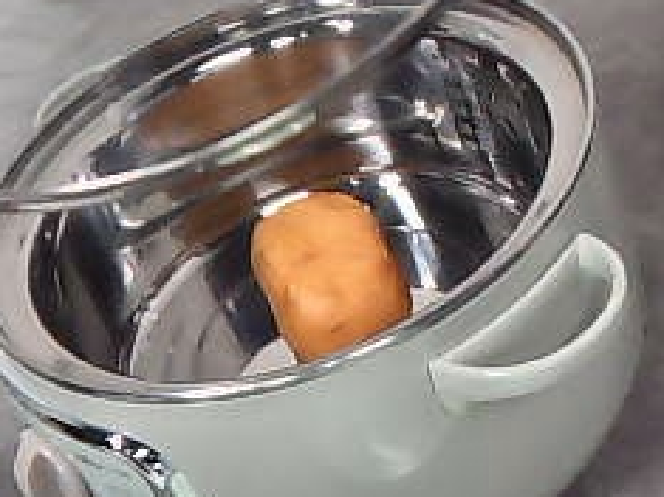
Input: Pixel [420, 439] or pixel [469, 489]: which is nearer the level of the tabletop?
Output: pixel [469, 489]
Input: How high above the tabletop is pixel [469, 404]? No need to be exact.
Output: 10 cm
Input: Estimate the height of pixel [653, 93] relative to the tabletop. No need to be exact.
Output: 0 cm
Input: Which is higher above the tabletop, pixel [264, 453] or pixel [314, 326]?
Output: pixel [264, 453]
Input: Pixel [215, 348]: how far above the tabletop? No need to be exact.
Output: 4 cm
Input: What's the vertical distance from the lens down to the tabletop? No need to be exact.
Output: 40 cm
